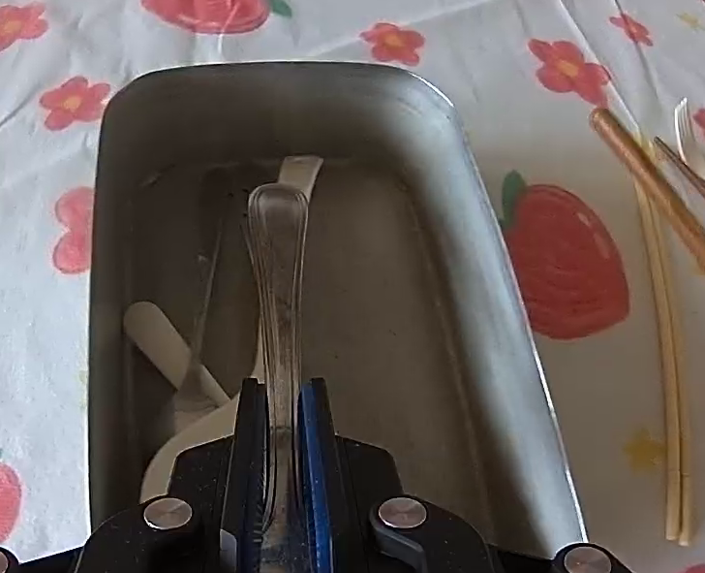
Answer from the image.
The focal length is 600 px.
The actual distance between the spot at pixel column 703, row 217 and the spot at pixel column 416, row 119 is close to 18 centimetres.
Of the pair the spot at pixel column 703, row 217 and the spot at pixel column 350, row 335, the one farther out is the spot at pixel column 703, row 217.
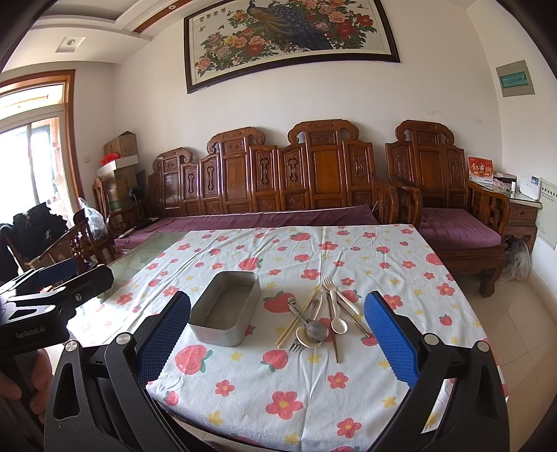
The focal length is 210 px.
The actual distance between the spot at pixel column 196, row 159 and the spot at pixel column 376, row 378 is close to 195 centimetres.
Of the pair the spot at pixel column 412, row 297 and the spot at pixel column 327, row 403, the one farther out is the spot at pixel column 412, row 297.
